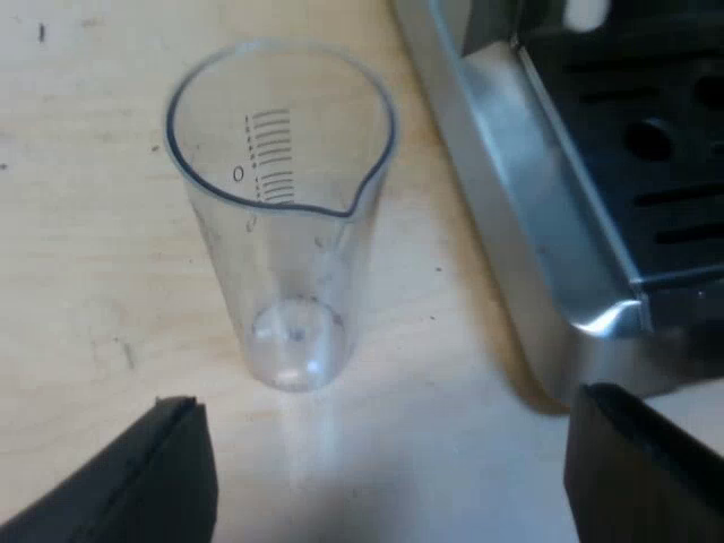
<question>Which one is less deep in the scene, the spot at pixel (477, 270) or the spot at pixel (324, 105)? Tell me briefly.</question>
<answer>That would be the spot at pixel (324, 105).</answer>
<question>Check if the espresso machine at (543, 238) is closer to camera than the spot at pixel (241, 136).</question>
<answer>no</answer>
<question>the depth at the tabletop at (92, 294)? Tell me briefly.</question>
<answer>Depth: 10.0 in.</answer>
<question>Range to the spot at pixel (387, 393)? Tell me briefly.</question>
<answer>Roughly 9.5 in from the viewpoint.</answer>
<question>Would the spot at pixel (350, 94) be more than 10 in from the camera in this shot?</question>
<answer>no</answer>
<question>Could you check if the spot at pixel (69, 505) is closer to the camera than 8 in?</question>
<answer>yes</answer>
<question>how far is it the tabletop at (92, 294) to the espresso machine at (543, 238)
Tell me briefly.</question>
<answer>Looks like 6.4 in.</answer>
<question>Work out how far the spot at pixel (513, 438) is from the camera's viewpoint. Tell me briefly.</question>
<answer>I'd estimate 9.3 in.</answer>
